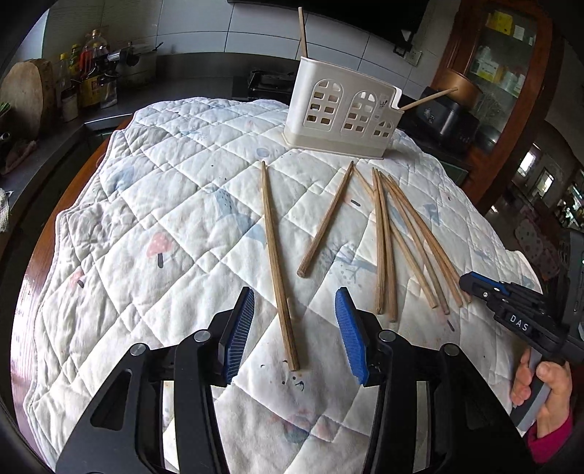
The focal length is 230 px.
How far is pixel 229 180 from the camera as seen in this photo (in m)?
0.248

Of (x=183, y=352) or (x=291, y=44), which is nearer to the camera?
(x=183, y=352)

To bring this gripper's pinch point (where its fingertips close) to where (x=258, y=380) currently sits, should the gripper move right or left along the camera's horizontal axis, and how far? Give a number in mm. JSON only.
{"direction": "left", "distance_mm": 23}

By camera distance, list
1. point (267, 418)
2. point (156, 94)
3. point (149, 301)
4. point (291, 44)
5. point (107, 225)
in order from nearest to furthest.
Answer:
1. point (267, 418)
2. point (149, 301)
3. point (107, 225)
4. point (156, 94)
5. point (291, 44)

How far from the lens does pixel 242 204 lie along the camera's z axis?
0.740 feet

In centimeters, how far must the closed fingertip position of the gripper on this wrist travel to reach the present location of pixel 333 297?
5.7

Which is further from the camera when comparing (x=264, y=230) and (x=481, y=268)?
(x=481, y=268)

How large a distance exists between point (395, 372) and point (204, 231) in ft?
0.597

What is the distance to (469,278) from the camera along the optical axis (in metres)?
0.189

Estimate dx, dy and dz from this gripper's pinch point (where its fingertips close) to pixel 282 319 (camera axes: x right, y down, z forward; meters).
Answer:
(-0.008, 0.023, 0.017)

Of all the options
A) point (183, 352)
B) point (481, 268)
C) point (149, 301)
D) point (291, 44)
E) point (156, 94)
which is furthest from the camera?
point (291, 44)

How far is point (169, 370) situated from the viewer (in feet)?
0.205

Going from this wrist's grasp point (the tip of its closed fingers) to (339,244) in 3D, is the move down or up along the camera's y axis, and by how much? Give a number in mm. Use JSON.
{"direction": "up", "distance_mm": 27}

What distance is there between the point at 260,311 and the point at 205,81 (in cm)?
90.9

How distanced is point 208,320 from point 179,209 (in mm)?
118

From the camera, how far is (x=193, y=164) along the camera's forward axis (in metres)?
0.255

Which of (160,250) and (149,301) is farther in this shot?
(160,250)

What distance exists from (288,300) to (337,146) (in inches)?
11.10

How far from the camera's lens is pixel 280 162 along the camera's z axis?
0.968ft

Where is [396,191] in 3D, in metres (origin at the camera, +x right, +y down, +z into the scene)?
(0.155, -0.068, 0.314)

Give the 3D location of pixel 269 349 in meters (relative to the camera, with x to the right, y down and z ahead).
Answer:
(-0.017, 0.076, 0.137)

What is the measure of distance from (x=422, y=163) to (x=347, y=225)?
37.2 centimetres

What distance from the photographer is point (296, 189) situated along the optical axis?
0.854ft

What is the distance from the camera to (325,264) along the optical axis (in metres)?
0.197

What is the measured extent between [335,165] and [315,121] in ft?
0.248

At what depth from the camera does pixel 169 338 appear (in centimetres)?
12.4

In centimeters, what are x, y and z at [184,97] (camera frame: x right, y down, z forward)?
(-32.8, -41.1, 51.4)
